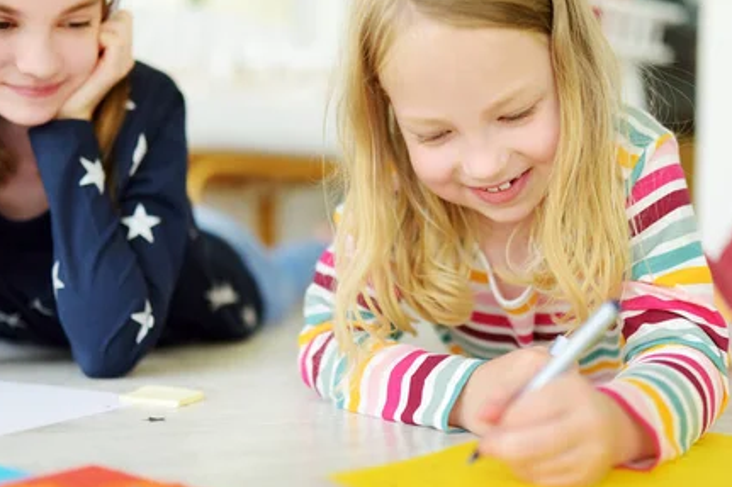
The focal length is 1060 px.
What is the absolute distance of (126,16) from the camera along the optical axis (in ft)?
3.75

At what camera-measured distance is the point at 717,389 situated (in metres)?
0.76

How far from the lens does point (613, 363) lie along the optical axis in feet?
3.53

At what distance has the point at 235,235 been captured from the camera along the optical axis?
5.35 ft

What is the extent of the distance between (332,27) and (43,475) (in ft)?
8.21

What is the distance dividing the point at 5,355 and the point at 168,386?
34 cm

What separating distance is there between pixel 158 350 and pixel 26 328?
16cm

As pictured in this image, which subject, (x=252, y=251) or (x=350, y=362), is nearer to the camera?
(x=350, y=362)

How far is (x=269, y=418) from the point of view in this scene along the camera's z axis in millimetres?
908

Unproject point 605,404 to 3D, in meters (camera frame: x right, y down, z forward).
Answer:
(0.14, 0.10, 0.63)

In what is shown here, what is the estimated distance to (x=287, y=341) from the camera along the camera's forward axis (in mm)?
1483

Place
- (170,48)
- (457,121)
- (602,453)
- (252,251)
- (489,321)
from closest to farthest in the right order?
(602,453) < (457,121) < (489,321) < (252,251) < (170,48)

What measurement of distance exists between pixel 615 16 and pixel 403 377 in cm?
163

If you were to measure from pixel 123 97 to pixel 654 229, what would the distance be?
0.61 m

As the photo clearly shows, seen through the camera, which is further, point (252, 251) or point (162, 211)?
point (252, 251)

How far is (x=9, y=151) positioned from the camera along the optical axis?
117 centimetres

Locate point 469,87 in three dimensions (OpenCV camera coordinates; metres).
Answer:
(0.08, -0.12, 0.80)

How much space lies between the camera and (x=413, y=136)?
855 millimetres

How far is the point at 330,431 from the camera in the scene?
84cm

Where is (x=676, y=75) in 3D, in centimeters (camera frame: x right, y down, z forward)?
(76, -41, 258)

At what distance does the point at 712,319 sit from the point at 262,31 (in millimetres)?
2211

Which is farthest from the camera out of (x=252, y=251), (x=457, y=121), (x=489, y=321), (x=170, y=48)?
(x=170, y=48)
